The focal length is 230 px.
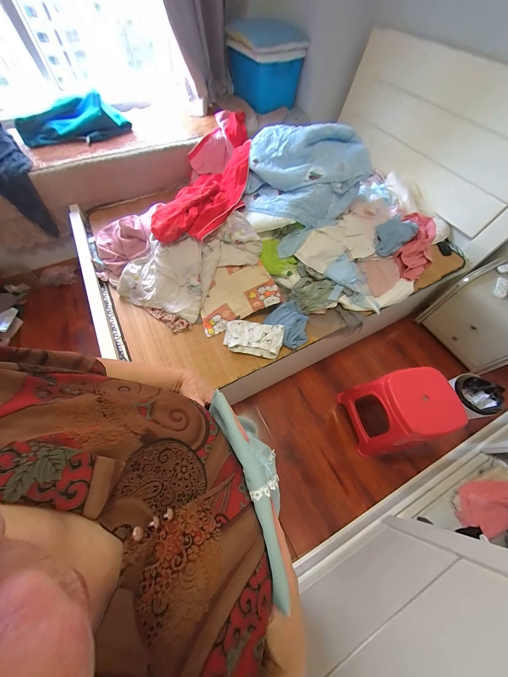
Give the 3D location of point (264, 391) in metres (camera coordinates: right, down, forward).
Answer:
(0.061, 0.312, 1.364)

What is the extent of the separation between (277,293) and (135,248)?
0.792 meters

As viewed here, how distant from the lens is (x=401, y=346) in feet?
5.359

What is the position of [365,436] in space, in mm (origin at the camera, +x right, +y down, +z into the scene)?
(532, 468, 1106)

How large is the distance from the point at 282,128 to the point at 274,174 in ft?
0.631

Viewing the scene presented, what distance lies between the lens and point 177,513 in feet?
0.734

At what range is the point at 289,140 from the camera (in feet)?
3.279

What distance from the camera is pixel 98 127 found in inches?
59.89

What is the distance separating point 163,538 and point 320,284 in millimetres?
1089

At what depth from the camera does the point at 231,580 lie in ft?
0.696

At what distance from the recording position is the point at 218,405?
34.2 cm

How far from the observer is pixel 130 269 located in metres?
1.145

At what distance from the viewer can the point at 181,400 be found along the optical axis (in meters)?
0.315

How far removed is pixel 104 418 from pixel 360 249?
128.9cm

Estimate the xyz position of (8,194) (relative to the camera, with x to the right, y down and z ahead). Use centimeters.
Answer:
(-158.8, -93.3, 149.6)

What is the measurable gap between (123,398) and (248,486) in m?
0.187

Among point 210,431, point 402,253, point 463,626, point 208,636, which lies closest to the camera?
point 208,636

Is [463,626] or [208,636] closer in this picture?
[208,636]

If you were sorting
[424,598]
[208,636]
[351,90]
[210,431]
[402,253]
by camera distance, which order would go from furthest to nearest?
[351,90] → [402,253] → [424,598] → [210,431] → [208,636]

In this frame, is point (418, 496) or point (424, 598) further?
point (418, 496)

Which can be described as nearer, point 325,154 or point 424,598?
point 424,598

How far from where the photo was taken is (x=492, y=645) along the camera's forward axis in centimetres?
42.7

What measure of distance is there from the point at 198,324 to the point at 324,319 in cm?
62.1
